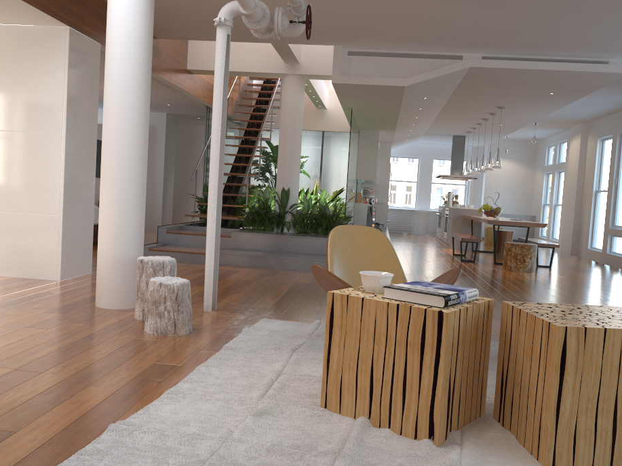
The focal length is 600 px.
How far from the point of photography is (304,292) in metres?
5.70

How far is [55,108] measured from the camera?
17.8 feet

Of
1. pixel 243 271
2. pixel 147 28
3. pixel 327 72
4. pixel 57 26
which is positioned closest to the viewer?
pixel 147 28

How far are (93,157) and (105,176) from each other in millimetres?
1744

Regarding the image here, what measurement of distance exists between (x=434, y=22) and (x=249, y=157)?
4892 millimetres

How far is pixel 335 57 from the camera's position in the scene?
7158 millimetres

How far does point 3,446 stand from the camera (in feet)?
6.81

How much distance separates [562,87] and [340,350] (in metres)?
6.61

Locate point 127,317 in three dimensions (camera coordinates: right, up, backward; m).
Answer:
(-1.26, -0.58, -4.16)

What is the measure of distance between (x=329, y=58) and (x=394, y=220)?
364 inches

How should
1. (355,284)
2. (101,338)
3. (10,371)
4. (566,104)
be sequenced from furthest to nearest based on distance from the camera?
(566,104) → (355,284) → (101,338) → (10,371)

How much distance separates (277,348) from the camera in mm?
3545

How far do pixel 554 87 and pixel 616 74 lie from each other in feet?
3.46

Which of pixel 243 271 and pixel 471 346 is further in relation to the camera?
pixel 243 271

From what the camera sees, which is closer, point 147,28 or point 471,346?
point 471,346

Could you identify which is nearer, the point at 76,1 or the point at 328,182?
the point at 76,1

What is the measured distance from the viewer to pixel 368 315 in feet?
7.98

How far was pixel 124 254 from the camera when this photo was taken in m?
4.41

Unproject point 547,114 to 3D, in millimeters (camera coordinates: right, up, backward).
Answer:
(4001, 2012, -10124)

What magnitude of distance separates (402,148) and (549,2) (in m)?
11.7

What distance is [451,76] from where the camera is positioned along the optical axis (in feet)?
23.9

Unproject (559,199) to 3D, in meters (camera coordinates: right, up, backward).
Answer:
(5.85, 0.80, -14.04)

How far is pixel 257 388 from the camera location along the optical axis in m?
2.79
